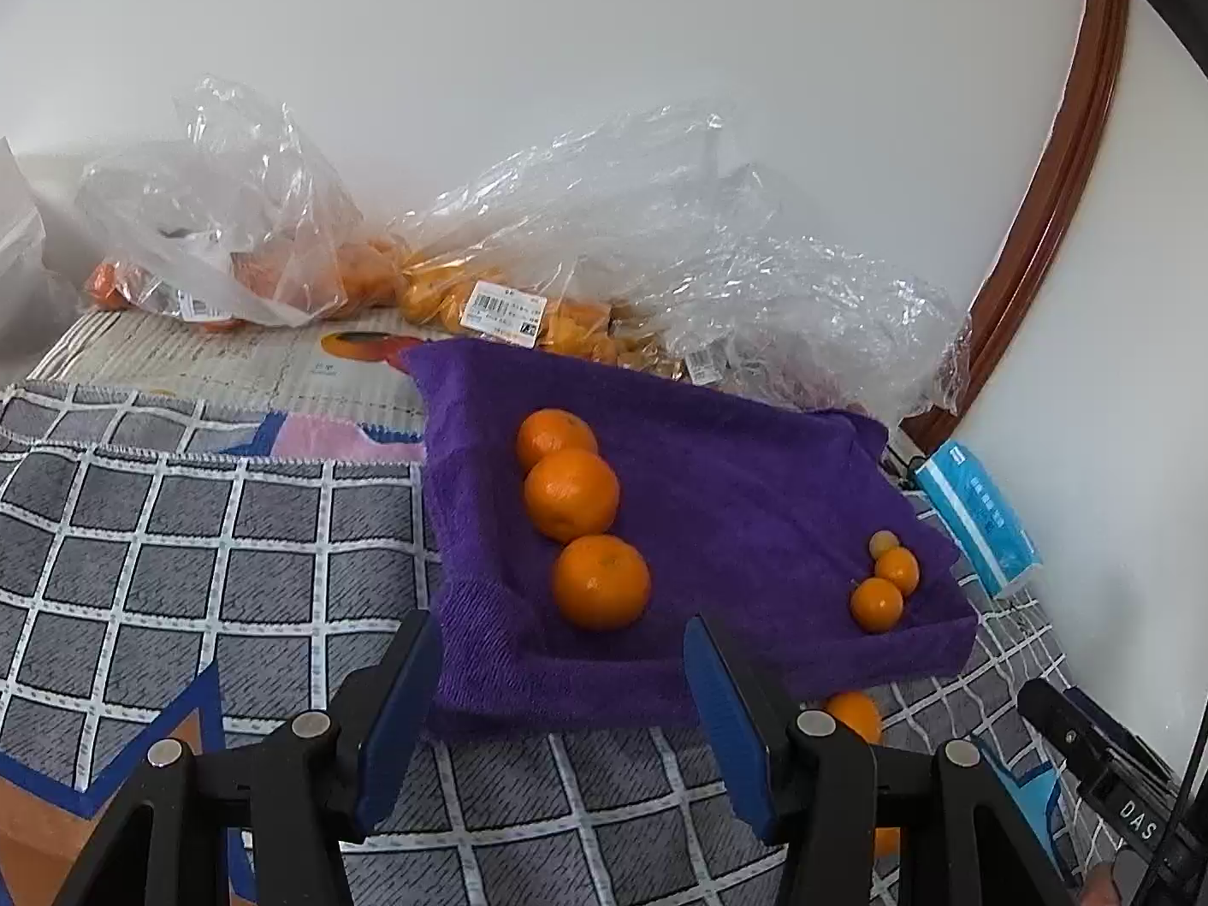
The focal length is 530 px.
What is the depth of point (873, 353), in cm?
37.1
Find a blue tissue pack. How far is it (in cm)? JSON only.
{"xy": [956, 482], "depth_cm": 40.5}
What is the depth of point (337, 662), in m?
0.163
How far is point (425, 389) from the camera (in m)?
0.271
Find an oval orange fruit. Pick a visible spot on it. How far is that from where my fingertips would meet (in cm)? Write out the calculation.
Where the fingertips would meet: at (565, 625), depth: about 13.1 cm
Oval orange fruit: at (600, 578), depth: about 19.9 cm
Ahead = object depth - fingertip depth = 19.9 - 13.1 = 6.8 cm
Right of the fingertips: about 1.3 cm
Down from the fingertips: about 0.0 cm
Straight-line distance = sqrt(ahead^2 + right^2 + down^2) = sqrt(6.8^2 + 1.3^2 + 0.0^2) = 6.9 cm
